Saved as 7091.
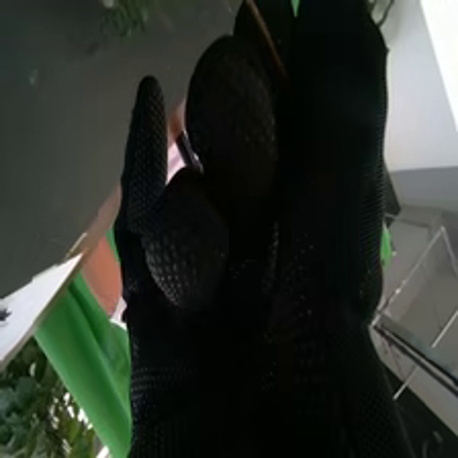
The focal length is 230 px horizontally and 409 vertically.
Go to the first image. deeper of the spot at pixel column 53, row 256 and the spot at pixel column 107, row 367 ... The spot at pixel column 107, row 367.
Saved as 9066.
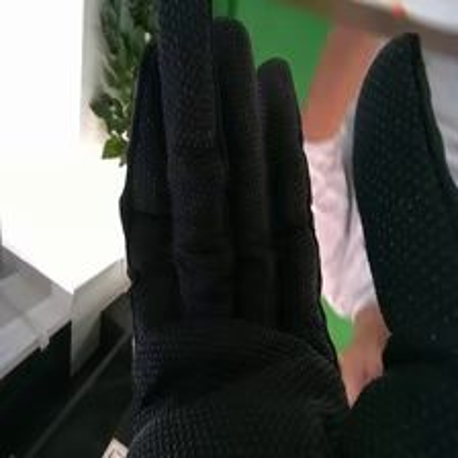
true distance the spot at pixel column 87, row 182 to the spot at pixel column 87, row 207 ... 0.188 m.
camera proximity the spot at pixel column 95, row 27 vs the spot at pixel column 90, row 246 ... The spot at pixel column 95, row 27.
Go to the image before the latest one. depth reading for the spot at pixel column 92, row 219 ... 0.309 m.
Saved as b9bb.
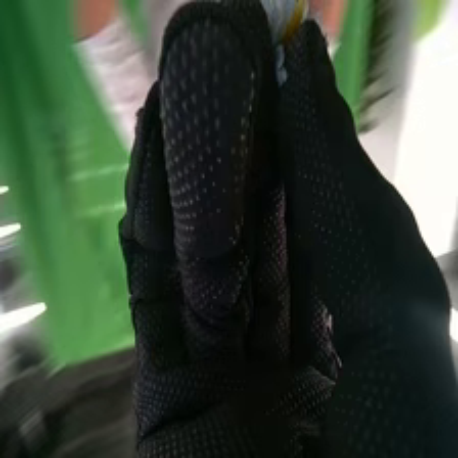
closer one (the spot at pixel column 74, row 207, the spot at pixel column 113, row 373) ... The spot at pixel column 74, row 207.
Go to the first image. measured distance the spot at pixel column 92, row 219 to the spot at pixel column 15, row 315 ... 0.106 m.
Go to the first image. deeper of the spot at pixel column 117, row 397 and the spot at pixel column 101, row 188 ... The spot at pixel column 117, row 397.
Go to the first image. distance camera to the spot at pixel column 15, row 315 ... 0.280 m.
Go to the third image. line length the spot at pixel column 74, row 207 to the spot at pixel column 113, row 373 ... 1.701 m.
